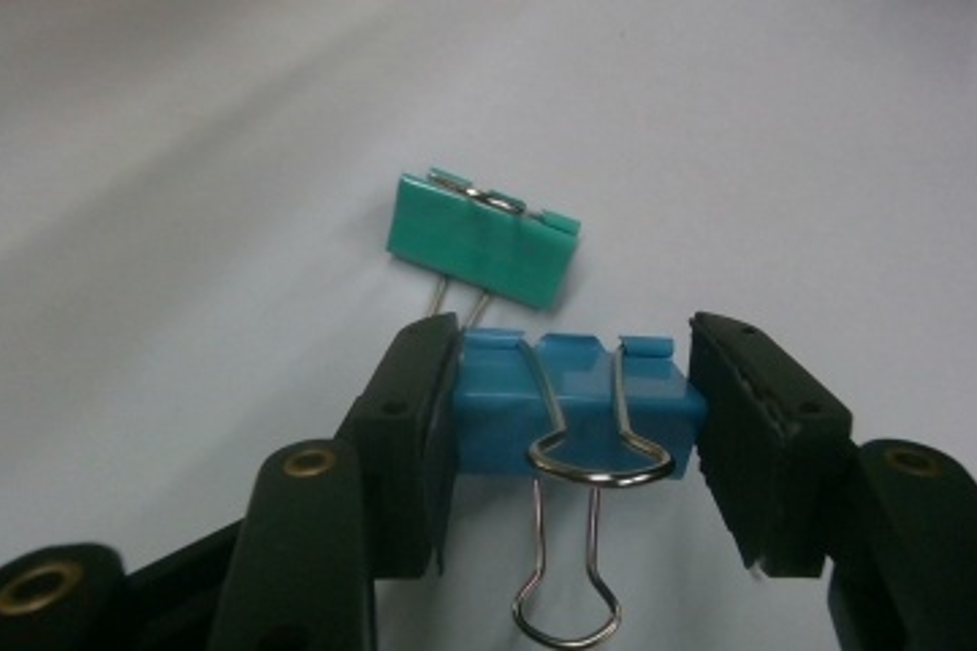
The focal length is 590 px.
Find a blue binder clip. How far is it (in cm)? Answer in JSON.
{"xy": [500, 429], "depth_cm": 8.9}
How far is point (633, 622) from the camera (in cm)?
11.2
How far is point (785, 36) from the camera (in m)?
0.230
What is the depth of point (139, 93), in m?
0.152
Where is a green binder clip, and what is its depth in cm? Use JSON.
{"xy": [479, 245], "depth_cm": 13.4}
